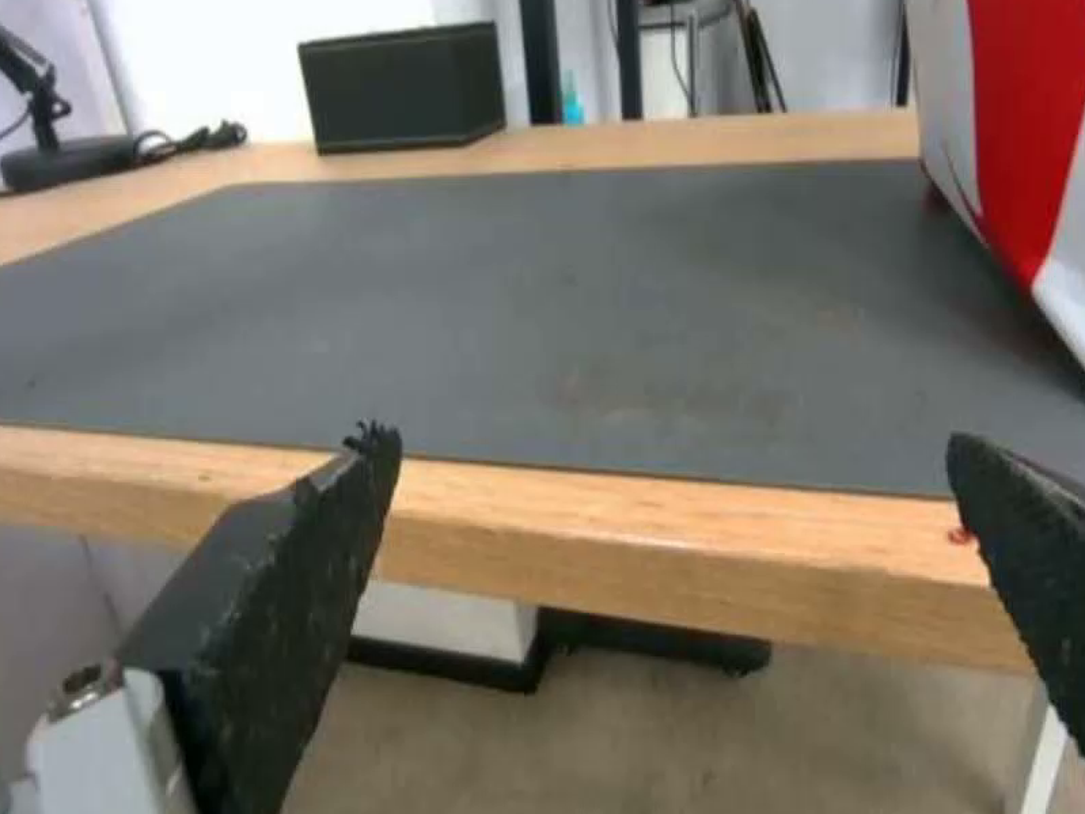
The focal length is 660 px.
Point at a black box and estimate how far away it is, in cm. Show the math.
Location: (420, 87)
Endpoints: (308, 101), (501, 80)
Size in the image = √((501 - 308)² + (101 - 80)²) = 194 px
Physical size ≈ 22.6 cm
Depth = focal length · physical size / size in the image = 660 · 22.6 / 194 = 76.9 cm
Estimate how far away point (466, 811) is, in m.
1.096
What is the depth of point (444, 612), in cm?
127.6
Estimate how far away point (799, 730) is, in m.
1.163
